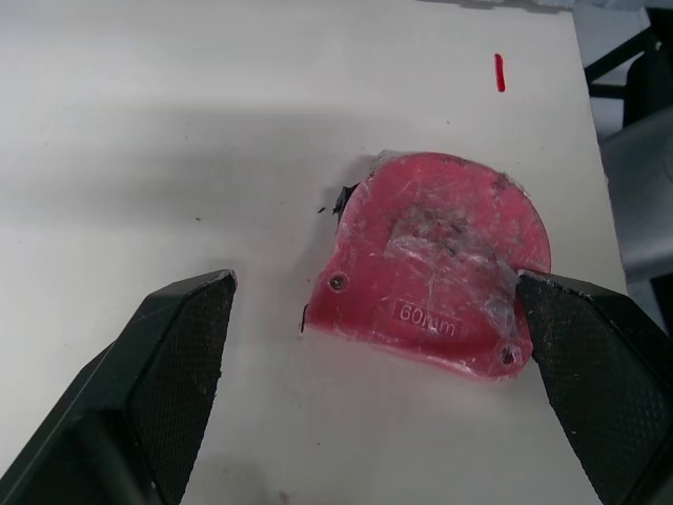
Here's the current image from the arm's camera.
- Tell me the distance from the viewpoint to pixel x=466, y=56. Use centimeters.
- 14.2 centimeters, roughly.
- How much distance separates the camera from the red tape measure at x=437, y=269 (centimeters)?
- I'd say 10.0 centimeters.
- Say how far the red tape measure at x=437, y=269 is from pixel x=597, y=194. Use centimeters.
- Looks like 7.1 centimeters.
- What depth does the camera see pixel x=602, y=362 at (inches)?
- 2.8 inches or so.
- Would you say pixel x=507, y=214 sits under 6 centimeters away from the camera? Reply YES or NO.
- NO
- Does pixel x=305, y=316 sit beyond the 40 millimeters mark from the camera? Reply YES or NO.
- YES
